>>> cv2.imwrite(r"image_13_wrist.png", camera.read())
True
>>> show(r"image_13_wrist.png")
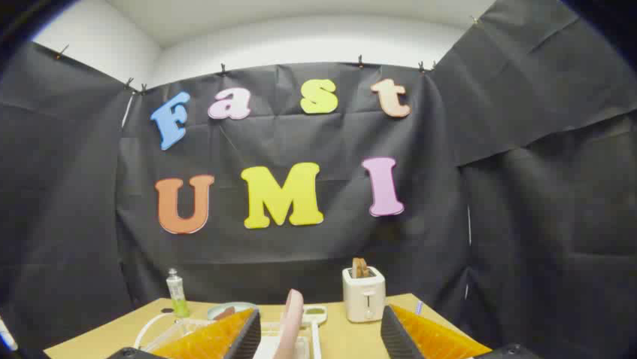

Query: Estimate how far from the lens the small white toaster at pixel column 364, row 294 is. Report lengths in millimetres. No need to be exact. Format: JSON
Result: {"result_mm": 639}
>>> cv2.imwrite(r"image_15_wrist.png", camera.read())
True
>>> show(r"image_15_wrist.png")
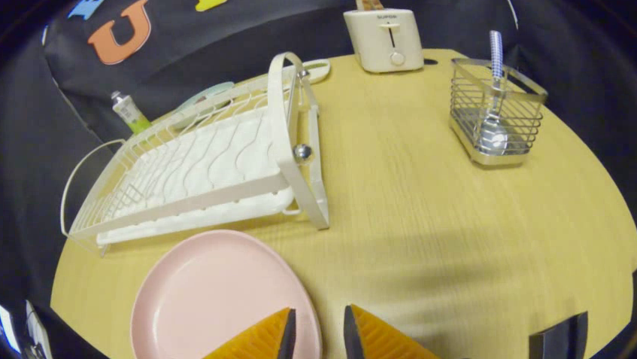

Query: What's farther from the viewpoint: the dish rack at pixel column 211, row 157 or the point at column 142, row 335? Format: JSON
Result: {"result": "dish rack at pixel column 211, row 157"}
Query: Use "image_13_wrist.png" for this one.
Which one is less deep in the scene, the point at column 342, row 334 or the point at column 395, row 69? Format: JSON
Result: {"result": "point at column 342, row 334"}
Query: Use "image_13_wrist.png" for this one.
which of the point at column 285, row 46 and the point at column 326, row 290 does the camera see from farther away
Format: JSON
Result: {"result": "point at column 285, row 46"}
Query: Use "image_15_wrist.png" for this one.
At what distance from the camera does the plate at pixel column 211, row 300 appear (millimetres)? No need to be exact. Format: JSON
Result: {"result_mm": 176}
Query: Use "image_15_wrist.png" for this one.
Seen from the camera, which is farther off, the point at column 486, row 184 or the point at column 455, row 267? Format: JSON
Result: {"result": "point at column 486, row 184"}
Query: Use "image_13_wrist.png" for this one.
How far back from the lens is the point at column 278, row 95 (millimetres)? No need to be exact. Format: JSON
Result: {"result_mm": 1193}
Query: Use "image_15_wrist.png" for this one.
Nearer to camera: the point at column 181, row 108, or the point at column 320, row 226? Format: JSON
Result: {"result": "point at column 320, row 226"}
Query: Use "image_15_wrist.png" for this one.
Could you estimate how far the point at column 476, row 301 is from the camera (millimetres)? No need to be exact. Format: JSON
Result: {"result_mm": 126}
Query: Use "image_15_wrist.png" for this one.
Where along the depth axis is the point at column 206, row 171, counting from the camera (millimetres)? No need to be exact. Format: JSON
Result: {"result_mm": 314}
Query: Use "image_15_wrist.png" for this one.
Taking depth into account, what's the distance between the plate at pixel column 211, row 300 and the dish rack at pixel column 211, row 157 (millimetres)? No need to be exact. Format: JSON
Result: {"result_mm": 239}
